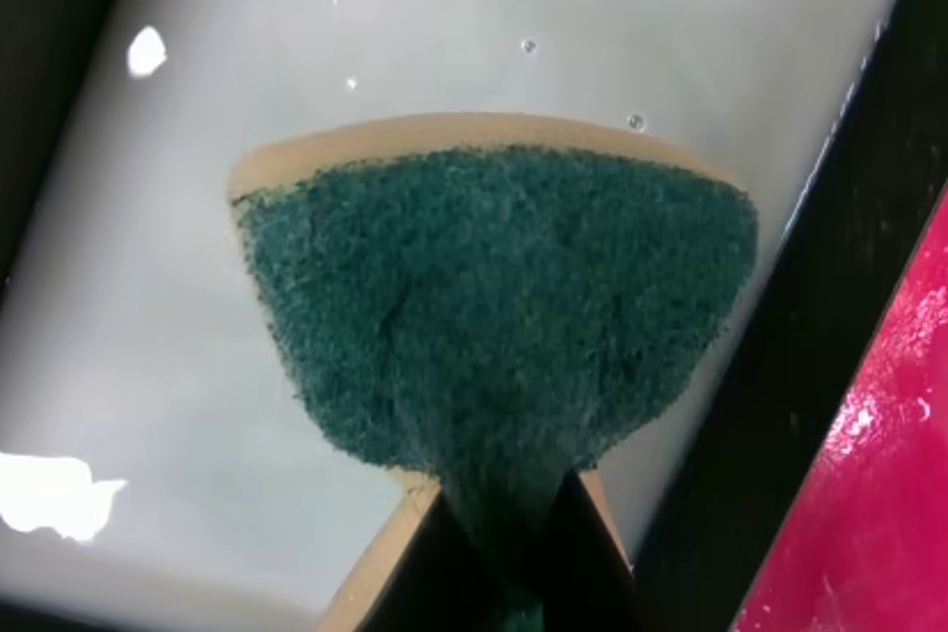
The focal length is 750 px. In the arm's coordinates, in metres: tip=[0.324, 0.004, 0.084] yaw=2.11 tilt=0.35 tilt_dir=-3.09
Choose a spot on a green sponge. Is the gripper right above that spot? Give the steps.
Green sponge: pixel (495, 296)
Where the gripper would land: (448, 328)
Error right in the picture ≈ -0.002 m
Error up in the picture ≈ 0.029 m
Picture right, in the arm's axes = (cos(yaw), sin(yaw)) = (cos(2.11), sin(2.11)) = (-0.513, 0.858)
Picture up, in the arm's axes = (-sin(yaw), cos(yaw)) = (-0.858, -0.513)
Move = error right * picture right + error up * picture up = -0.002 * (-0.513, 0.858) + 0.029 * (-0.858, -0.513) = (-0.024, -0.017) m
Goal = tip + move = (0.324, 0.004) + (-0.024, -0.017) = (0.300, -0.013) m
Distance to move = sqrt((-0.024)^2 + (-0.017)^2) = 0.029 m
Lined up (within 0.02 m)? 0.029 >= 0.02, so no
